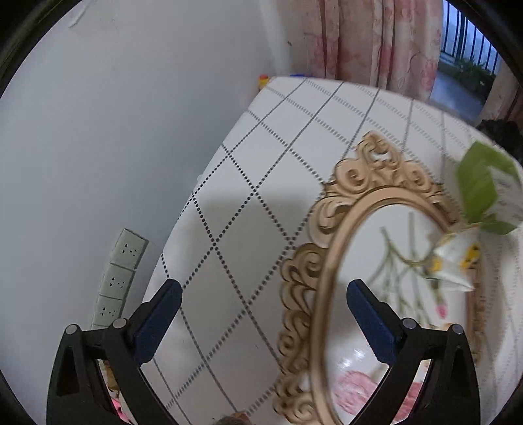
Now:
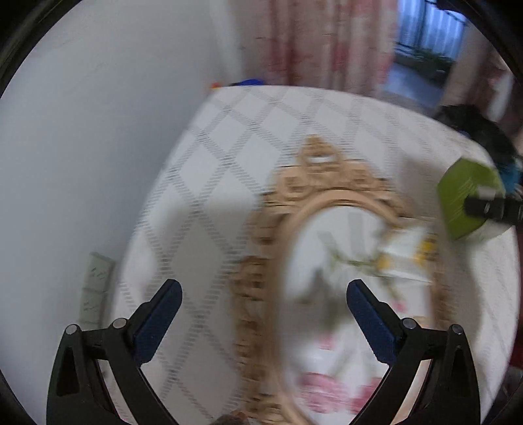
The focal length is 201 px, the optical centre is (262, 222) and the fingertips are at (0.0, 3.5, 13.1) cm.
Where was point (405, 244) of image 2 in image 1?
[453, 249]
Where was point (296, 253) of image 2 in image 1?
[352, 245]
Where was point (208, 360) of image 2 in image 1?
[247, 348]
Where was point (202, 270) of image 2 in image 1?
[254, 254]
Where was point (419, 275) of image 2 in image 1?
[463, 280]
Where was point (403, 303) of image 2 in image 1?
[445, 308]
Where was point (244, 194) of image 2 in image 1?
[302, 182]
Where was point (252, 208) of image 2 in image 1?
[310, 196]
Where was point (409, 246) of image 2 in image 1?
[456, 252]
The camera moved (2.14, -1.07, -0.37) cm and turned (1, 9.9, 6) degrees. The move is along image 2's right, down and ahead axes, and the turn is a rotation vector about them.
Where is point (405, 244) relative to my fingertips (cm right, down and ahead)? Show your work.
In image 1: (453, 249)
Lens distortion: too large to triangulate
Depth by eye ≈ 15.3 cm
Right of the camera ≈ 13.4 cm
Down from the camera ≈ 2.1 cm
From the fingertips = (right, down, depth) - fingertips = (13.4, 2.1, 15.3) - (0.0, 3.5, 13.1) = (13.4, -1.4, 2.2) cm
Between the fingers? no
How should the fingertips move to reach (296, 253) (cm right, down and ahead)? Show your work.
In image 1: (352, 245)
Lens distortion: too large to triangulate
Depth by eye ≈ 17.0 cm
Right of the camera = (x - centre x) · depth / focal length = (296 - 262) · 17.0 / 201 = 2.9 cm
Down from the camera = (y - centre y) · depth / focal length = (253 - 222) · 17.0 / 201 = 2.6 cm
From the fingertips = (right, down, depth) - fingertips = (2.9, 2.6, 17.0) - (0.0, 3.5, 13.1) = (2.9, -0.9, 3.9) cm
Between the fingers? no
